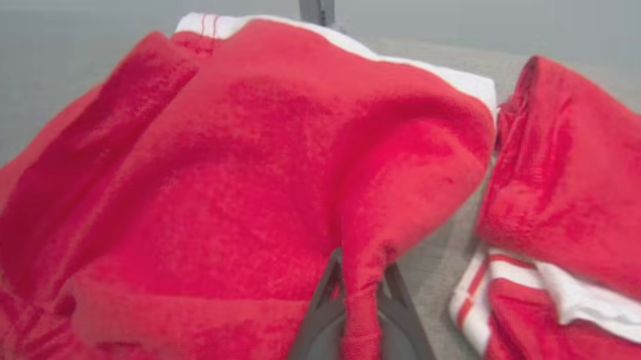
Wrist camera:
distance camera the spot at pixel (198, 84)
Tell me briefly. 4.4 inches.
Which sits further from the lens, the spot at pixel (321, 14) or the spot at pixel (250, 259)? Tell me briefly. That's the spot at pixel (321, 14).
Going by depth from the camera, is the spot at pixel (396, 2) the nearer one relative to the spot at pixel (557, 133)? No.
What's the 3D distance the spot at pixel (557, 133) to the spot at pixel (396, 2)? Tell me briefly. It comes to 20.7 inches.
